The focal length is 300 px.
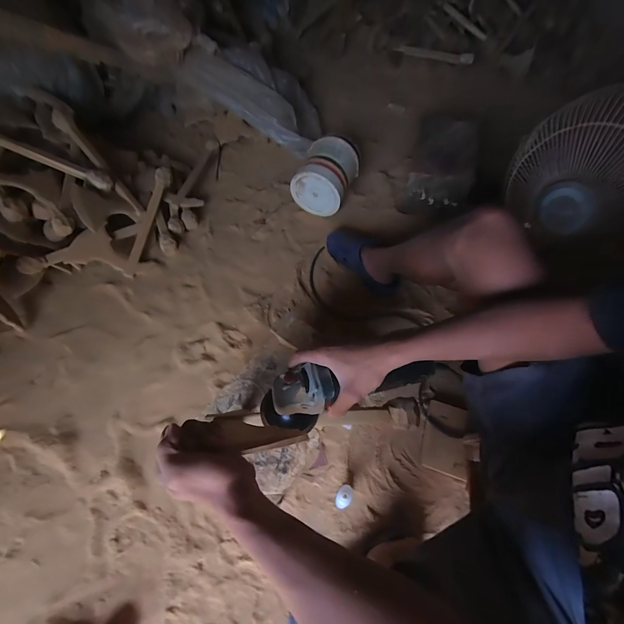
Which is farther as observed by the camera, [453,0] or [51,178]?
[453,0]

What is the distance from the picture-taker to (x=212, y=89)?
1.037 m

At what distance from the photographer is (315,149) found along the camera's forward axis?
0.952 metres

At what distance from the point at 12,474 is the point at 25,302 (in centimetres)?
46.0

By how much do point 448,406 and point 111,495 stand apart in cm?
76.6

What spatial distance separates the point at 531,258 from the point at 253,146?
110.2 cm

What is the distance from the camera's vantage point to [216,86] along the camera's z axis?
1031mm

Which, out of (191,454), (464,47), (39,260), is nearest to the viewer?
(191,454)

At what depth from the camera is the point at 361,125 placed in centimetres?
133.6

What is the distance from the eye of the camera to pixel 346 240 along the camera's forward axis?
2.889 ft

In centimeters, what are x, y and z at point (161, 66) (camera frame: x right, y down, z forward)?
(-48.1, -78.2, 95.3)

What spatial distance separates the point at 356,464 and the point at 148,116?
1.380 m

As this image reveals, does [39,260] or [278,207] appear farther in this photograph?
[278,207]

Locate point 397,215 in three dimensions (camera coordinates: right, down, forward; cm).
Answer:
(30.3, -34.2, 105.7)

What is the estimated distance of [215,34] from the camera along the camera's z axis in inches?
40.08

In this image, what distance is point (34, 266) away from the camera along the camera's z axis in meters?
0.804

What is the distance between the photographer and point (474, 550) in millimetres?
376

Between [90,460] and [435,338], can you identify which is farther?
[90,460]

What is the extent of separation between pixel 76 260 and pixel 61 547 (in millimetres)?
688

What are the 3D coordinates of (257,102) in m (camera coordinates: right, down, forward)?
(-0.188, -0.723, 1.033)

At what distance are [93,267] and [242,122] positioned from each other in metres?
0.748

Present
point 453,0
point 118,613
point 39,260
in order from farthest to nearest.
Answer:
point 453,0, point 39,260, point 118,613

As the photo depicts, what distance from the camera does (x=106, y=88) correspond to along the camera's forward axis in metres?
1.052
